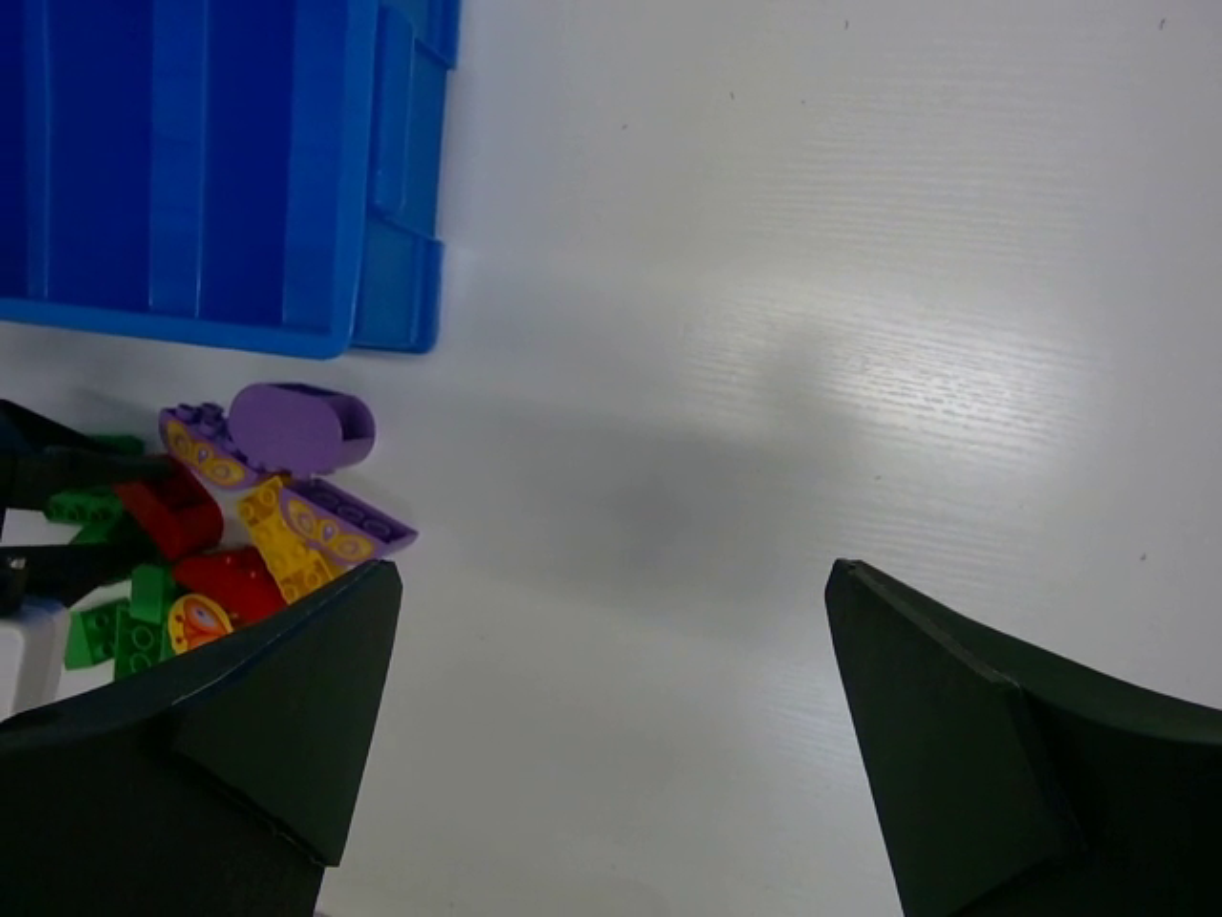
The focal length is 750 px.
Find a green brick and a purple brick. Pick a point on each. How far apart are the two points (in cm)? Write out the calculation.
Green brick: pixel (90, 631), depth: about 40.9 cm
Purple brick: pixel (354, 533), depth: about 36.0 cm
Gap in the image plane: about 17.4 cm
Depth gap = 40.9 - 36.0 = 4.9 cm
Straight-line distance = sqrt(gap in the image plane^2 + depth gap^2) = sqrt(17.4^2 + 4.9^2) = 18.1 cm
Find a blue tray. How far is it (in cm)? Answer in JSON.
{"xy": [222, 163], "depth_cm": 33.2}
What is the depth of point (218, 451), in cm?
37.3
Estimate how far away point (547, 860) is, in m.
0.394
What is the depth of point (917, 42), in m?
0.310
